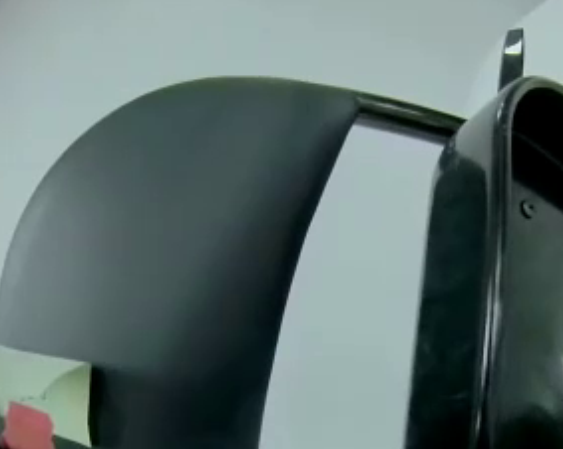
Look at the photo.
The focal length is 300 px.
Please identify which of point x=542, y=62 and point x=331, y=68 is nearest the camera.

Point x=542, y=62.

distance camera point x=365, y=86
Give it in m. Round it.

About 0.88 metres.

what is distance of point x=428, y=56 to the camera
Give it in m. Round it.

About 0.89 metres.

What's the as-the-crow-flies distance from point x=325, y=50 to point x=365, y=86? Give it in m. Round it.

About 0.17 metres.

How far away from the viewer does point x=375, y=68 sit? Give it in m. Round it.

About 0.89 metres.

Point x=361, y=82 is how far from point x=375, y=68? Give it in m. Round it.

About 0.07 metres.

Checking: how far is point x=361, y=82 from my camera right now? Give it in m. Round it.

About 0.88 metres.

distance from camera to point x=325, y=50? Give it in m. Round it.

About 0.92 metres.

